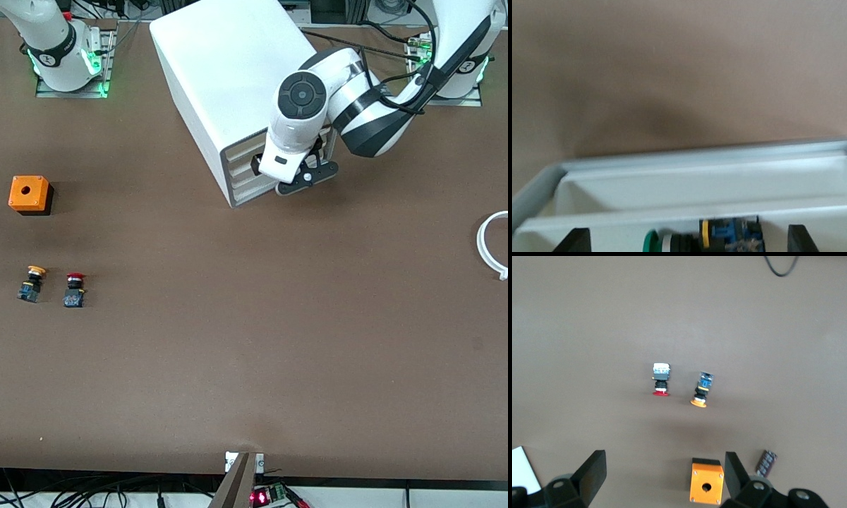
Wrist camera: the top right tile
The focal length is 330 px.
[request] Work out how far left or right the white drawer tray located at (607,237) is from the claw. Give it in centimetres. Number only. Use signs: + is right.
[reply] -6
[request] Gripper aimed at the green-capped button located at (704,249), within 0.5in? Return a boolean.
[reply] false
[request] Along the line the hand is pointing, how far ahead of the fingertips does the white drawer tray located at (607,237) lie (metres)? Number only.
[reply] 0.06
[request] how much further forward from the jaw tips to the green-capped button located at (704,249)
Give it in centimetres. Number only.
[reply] 3
